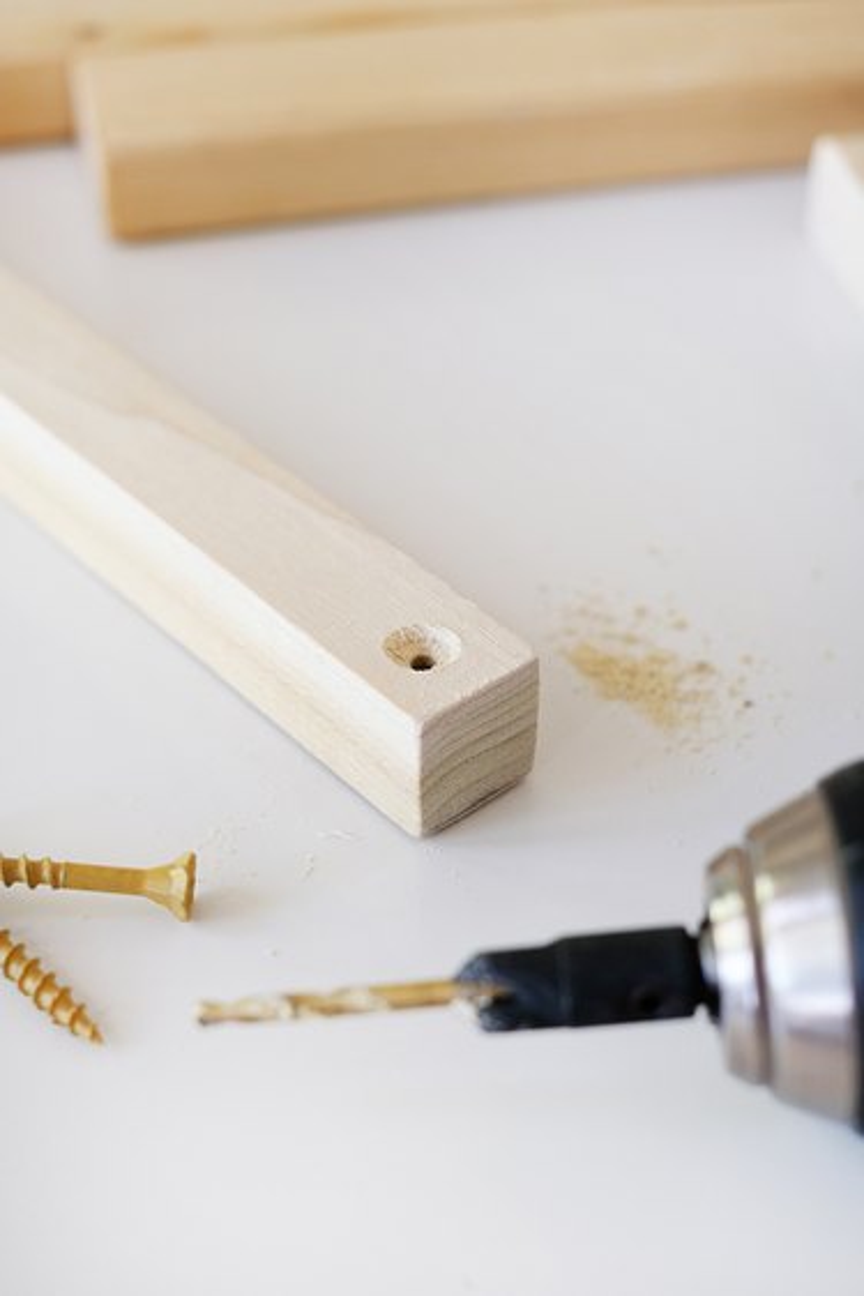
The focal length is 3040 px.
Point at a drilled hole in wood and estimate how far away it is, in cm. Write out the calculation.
Pixel: (422, 646)
Edge pixels: (385, 646), (461, 646)
Apparent size = 461 − 385 = 76 px
Actual size ≈ 1.2 cm
Depth = focal length × actual size ÷ apparent size = 3040 × 1.2 ÷ 76 = 48.0 cm
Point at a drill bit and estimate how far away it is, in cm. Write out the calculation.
Pixel: (526, 988)
Edge pixels: (199, 1015), (701, 974)
Apparent size = √((701 − 199)² + (1015 − 974)²) = 504 px
Actual size ≈ 6.8 cm
Depth = focal length × actual size ÷ apparent size = 3040 × 6.8 ÷ 504 = 41.0 cm
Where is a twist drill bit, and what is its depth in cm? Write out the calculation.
Pixel: (349, 1001)
Edge pixels: (199, 1013), (498, 988)
Apparent size = √((498 − 199)² + (1013 − 988)²) = 300 px
Actual size ≈ 4.1 cm
Depth = focal length × actual size ÷ apparent size = 3040 × 4.1 ÷ 300 = 41.5 cm
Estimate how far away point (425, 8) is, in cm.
64.9
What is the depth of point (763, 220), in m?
0.622
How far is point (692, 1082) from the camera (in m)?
0.446
